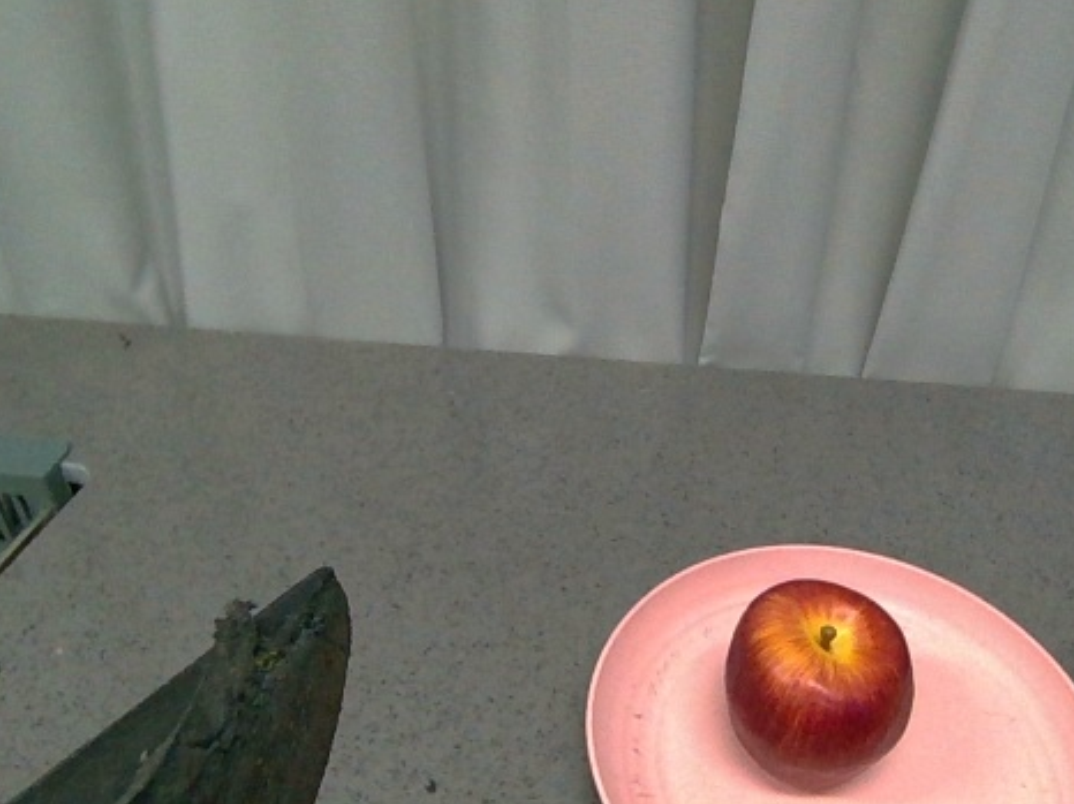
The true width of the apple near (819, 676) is 7.6 cm.
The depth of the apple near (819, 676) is 36.3 cm.
